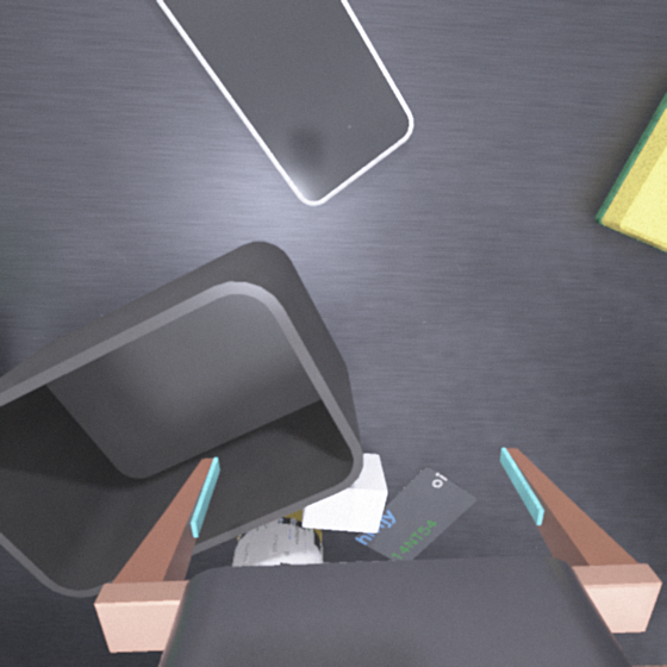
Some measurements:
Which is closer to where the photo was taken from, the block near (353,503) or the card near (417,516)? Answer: the block
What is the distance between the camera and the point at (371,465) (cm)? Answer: 31 cm
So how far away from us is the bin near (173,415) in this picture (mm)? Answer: 295 mm
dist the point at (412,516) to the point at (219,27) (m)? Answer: 0.34 m
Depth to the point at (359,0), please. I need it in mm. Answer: 217 mm
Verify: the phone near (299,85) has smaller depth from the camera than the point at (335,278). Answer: yes
